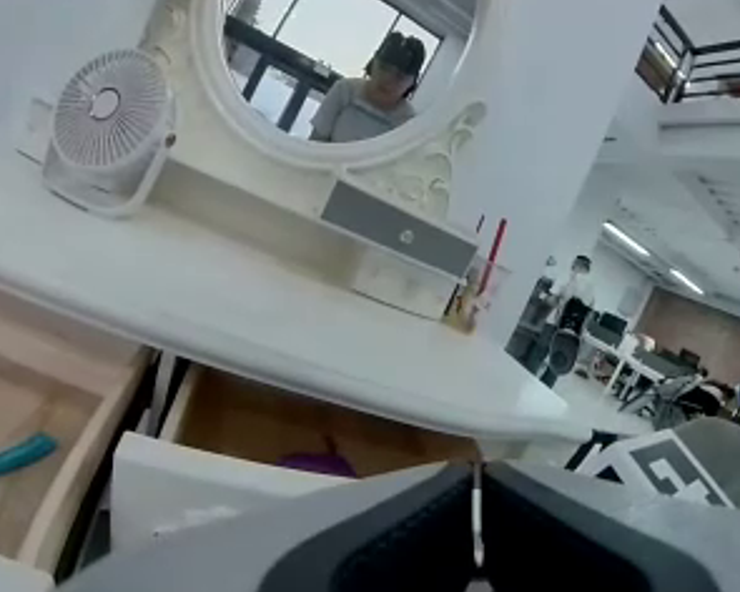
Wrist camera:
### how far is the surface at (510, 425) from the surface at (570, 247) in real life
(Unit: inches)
163.3 inches

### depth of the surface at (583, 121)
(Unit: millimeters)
751 millimeters

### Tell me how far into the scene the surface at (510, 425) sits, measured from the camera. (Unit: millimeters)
371 millimeters

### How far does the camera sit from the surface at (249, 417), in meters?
0.404 meters

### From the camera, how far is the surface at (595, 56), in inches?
27.5 inches

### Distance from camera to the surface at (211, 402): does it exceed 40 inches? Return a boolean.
False

